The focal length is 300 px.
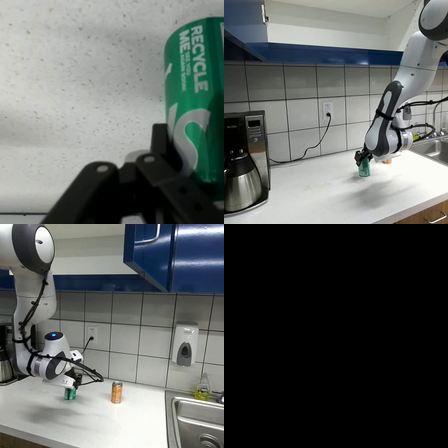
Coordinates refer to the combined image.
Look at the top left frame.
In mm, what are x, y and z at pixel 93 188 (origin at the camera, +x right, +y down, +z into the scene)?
(-6, 26, 105)

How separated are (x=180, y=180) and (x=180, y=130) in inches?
1.88

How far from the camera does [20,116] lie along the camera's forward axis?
29.6 cm

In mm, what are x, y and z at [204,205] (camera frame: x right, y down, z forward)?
(27, 27, 83)

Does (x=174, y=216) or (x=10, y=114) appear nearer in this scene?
(x=174, y=216)

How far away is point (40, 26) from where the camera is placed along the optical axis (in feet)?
0.688

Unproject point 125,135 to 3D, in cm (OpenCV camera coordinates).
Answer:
(1.5, 2.4, 31.0)

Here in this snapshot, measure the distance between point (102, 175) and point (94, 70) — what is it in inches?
5.42

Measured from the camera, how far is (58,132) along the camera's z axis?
315 millimetres

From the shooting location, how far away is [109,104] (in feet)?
0.889

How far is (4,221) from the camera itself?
1.666 feet

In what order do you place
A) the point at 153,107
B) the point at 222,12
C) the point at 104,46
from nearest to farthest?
1. the point at 222,12
2. the point at 104,46
3. the point at 153,107

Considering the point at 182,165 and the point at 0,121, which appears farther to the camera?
the point at 0,121

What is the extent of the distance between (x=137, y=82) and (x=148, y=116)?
0.049 metres

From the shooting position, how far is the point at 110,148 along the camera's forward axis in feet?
1.095

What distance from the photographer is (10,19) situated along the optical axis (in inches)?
8.19

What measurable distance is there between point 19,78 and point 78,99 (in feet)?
0.161

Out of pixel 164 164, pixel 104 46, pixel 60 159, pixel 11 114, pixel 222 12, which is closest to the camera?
pixel 164 164

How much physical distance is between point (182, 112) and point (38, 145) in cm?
22.6

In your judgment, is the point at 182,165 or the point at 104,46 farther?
the point at 104,46

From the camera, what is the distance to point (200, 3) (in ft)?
0.598

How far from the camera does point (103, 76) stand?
0.244 meters

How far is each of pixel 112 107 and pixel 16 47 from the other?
0.303 feet
